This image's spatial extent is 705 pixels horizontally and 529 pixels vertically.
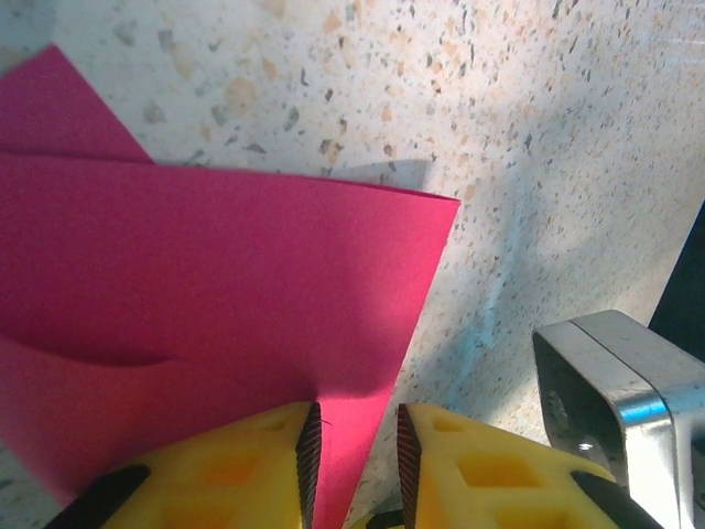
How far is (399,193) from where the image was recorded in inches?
3.27

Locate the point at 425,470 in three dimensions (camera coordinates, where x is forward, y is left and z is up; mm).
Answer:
(63, -11, -30)

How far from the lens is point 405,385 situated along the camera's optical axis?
120 mm

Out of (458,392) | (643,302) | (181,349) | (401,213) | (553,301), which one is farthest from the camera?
(643,302)

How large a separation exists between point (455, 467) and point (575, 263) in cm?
15.5

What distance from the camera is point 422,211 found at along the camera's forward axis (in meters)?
0.090

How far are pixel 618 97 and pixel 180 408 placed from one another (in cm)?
17.0

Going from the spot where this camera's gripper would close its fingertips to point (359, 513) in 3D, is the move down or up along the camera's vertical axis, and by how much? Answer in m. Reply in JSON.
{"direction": "down", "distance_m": 0.042}

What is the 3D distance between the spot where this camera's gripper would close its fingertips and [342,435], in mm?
13

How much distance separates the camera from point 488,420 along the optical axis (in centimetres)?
18.6

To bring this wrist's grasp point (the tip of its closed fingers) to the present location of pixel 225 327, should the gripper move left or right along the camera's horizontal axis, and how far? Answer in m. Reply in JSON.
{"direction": "left", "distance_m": 0.021}

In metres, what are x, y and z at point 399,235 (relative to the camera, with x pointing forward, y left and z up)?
(0.087, -0.009, 0.006)

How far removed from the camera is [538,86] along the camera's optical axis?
110 millimetres

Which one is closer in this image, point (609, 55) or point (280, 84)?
point (280, 84)

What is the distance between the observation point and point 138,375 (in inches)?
2.40

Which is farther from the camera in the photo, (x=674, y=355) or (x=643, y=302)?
(x=643, y=302)

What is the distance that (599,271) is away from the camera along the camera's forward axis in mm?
225

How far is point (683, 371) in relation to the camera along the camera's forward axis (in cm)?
8.7

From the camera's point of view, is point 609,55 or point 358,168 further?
point 609,55

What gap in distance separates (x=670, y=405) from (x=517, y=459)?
0.038m

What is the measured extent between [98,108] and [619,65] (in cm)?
16.0

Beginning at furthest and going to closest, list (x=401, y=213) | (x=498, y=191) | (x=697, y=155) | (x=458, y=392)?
(x=697, y=155) > (x=458, y=392) > (x=498, y=191) > (x=401, y=213)

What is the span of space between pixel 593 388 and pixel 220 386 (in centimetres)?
7.5

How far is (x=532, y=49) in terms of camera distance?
0.335 ft

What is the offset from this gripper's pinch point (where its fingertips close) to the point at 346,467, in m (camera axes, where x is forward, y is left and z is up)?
(0.018, 0.003, -0.019)

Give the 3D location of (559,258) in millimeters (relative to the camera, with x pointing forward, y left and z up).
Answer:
(172, -83, 2)

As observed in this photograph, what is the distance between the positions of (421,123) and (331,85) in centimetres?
2.5
